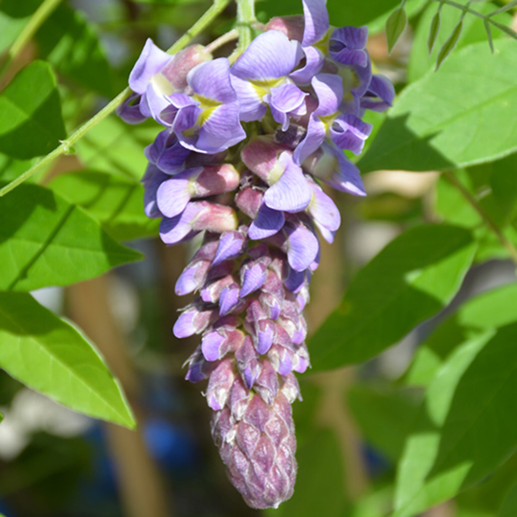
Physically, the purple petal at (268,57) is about 0.7 inches in length.
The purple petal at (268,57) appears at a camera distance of 9.2 inches.
